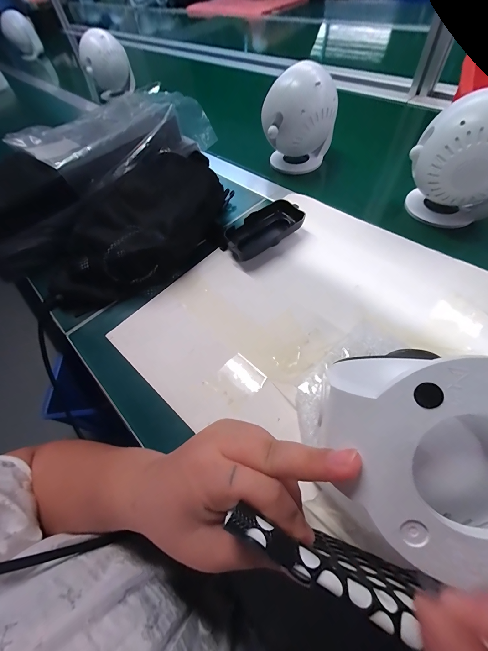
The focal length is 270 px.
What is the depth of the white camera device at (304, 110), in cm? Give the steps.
Endpoints: (309, 60), (287, 174)
Actual size ≈ 19.0 cm
Apparent size = √((309 − 287)² + (174 − 60)²) = 116 px
Distance = focal length × actual size / apparent size = 270 × 19.0 / 116 = 44.2 cm
